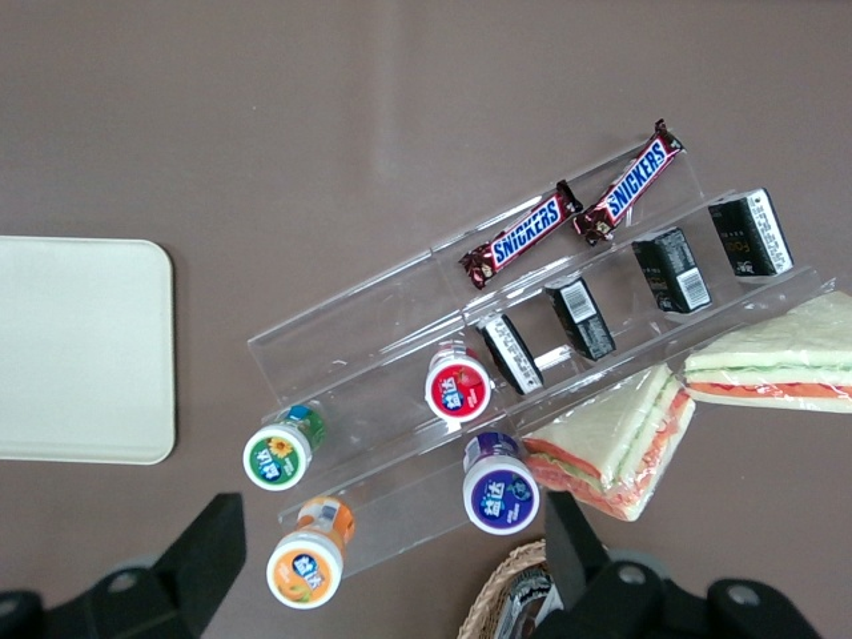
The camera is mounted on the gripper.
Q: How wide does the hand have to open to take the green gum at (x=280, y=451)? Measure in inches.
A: 2.0in
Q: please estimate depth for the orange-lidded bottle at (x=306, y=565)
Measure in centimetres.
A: 37.7cm
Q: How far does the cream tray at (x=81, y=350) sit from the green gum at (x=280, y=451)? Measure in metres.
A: 0.340m
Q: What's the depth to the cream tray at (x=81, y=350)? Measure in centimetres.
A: 60.4cm
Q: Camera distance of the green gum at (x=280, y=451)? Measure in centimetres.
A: 43.7cm
